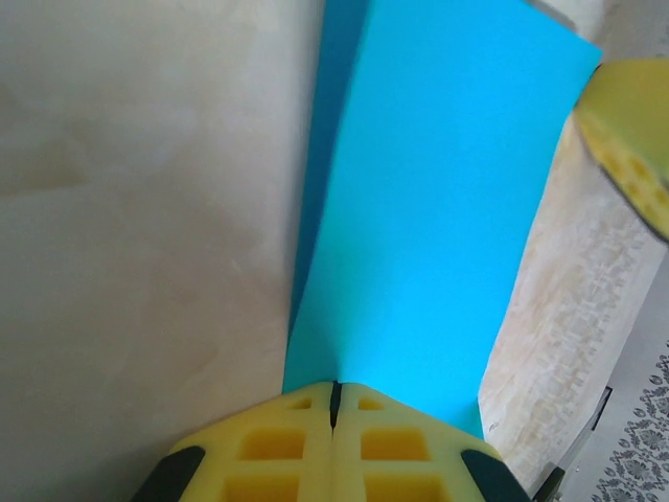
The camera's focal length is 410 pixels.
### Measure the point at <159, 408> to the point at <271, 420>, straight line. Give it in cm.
~1.9 centimetres

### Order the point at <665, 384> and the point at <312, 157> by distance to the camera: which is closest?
the point at <312, 157>

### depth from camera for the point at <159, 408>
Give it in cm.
~6.4 centimetres

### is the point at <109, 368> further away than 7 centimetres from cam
no

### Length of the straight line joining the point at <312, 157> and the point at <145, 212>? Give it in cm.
~2.7 centimetres

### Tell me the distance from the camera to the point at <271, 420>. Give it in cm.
~7.3 centimetres

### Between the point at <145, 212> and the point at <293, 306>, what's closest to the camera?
the point at <145, 212>

